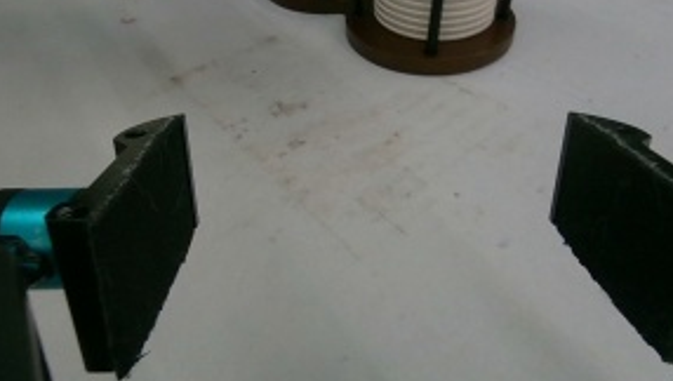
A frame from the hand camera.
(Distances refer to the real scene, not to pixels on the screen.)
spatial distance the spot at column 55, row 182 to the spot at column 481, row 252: 20.0 centimetres
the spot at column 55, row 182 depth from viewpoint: 24.6 centimetres
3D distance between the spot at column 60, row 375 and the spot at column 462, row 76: 24.3 centimetres
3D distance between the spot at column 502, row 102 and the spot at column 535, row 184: 6.2 centimetres
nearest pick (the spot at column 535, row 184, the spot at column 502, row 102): The spot at column 535, row 184
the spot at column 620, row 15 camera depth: 33.8 centimetres
